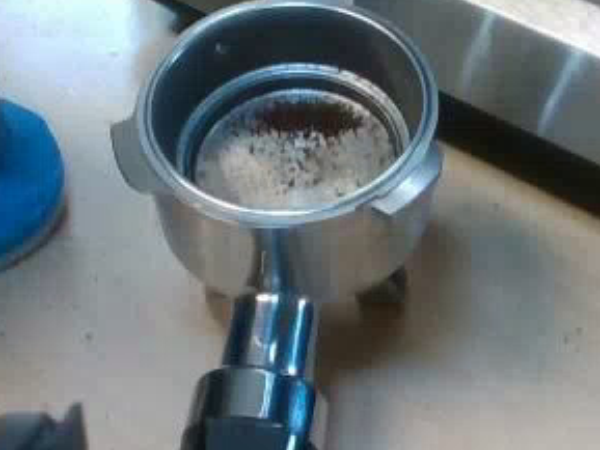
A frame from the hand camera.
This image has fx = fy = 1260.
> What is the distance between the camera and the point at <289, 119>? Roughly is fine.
27 cm.
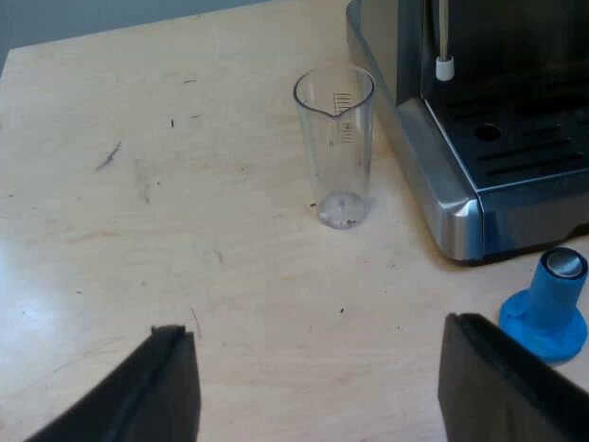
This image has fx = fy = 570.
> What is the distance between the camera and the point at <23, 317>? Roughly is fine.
42 cm.
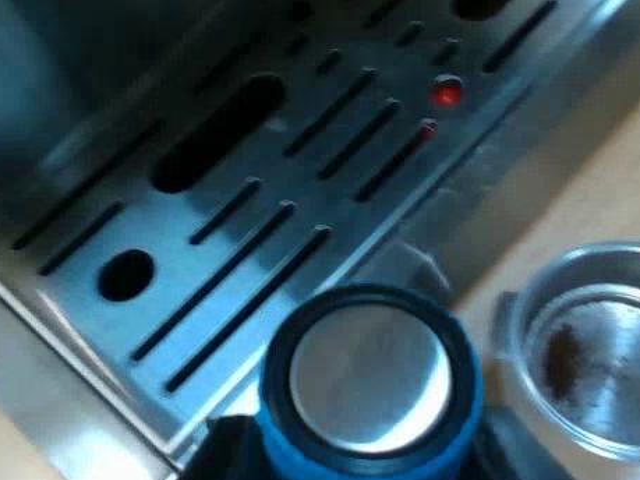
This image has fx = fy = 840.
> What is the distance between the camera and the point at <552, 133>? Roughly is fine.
27 cm.
